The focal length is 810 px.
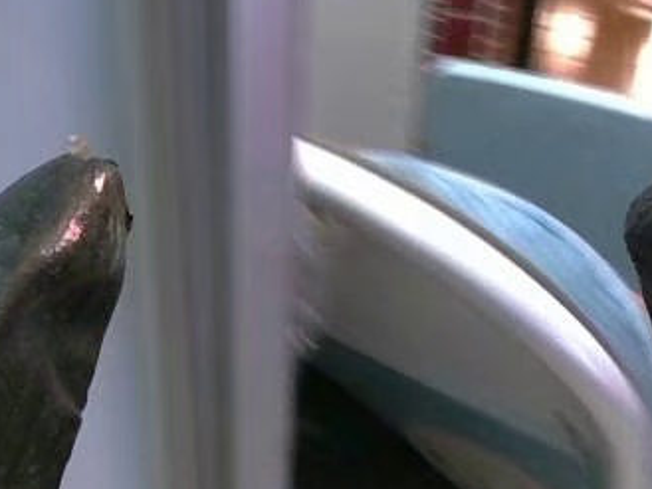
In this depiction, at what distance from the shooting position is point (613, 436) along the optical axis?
0.340 meters

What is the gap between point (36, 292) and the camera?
2.86 inches

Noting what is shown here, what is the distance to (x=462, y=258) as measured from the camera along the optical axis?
336mm

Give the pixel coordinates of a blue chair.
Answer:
(563, 187)

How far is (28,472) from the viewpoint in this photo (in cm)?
7.3

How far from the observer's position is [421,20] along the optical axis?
0.850m

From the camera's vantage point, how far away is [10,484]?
0.070m

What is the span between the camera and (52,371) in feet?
0.251

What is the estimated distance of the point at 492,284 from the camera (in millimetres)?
335
